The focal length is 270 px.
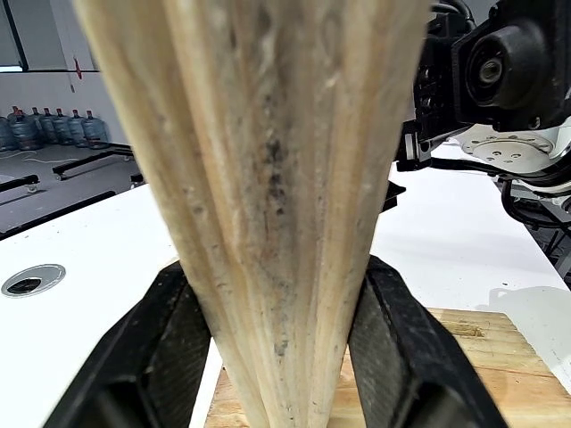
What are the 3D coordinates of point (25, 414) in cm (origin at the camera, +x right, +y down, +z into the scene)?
(-16.8, 11.7, 16.9)

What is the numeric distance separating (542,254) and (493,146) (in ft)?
0.836

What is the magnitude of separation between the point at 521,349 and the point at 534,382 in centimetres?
2.7

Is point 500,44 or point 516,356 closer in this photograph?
point 500,44

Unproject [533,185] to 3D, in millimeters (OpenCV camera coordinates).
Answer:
(207, -40, 226)

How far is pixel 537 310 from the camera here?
0.900 feet

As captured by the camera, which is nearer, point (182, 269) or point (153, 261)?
point (182, 269)

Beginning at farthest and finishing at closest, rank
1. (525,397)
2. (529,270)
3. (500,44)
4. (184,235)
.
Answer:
1. (529,270)
2. (525,397)
3. (500,44)
4. (184,235)

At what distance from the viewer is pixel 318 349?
77 millimetres

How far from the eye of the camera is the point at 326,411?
0.100 m

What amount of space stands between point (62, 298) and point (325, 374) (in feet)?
0.920

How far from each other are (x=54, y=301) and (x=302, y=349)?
0.925 ft

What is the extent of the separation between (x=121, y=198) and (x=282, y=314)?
45.5 cm

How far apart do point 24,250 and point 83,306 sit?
0.135 metres

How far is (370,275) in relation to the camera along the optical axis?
0.230ft

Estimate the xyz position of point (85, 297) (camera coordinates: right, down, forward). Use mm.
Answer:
(-191, 61, 258)

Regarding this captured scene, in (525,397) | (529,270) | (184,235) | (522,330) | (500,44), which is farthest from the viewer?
(529,270)

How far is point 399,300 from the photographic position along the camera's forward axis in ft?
0.209

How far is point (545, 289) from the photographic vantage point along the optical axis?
0.996 feet

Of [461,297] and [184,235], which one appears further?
[461,297]

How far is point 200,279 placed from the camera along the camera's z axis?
0.063 metres

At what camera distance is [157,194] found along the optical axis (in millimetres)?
52

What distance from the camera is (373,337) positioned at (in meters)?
0.064
